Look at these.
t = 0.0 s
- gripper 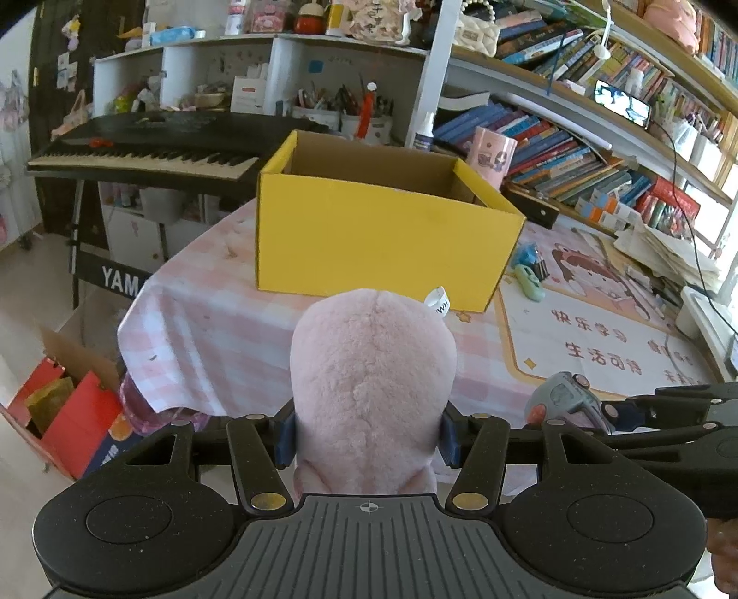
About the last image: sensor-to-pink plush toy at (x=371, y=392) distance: 108 mm.
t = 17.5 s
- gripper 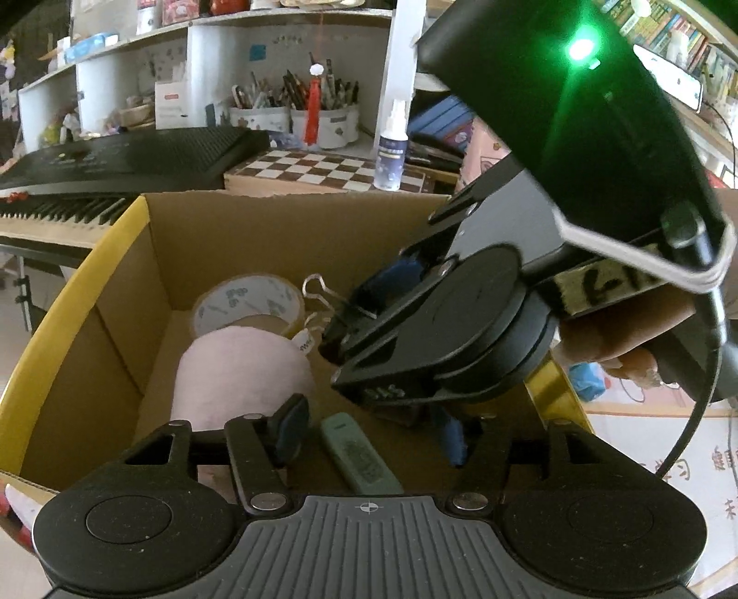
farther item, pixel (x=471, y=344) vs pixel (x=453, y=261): Pixel (x=453, y=261).
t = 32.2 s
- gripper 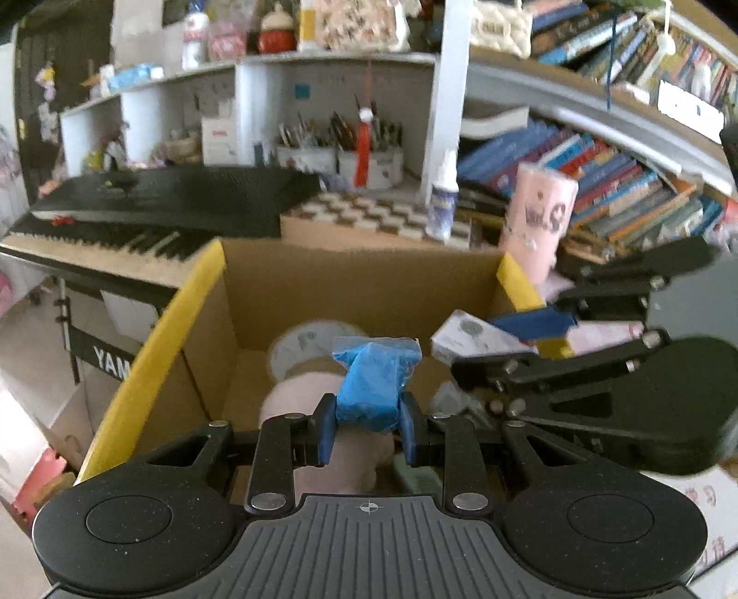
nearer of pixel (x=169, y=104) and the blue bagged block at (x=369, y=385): The blue bagged block at (x=369, y=385).
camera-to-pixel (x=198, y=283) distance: 208 mm.
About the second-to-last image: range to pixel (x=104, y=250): 158 mm.
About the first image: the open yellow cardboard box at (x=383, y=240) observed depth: 291 mm.
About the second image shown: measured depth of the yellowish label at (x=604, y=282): 65 mm.
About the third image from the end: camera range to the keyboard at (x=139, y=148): 600 mm.
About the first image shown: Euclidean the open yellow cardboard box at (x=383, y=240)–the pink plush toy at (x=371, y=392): 204 mm.
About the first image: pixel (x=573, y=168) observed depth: 712 mm.
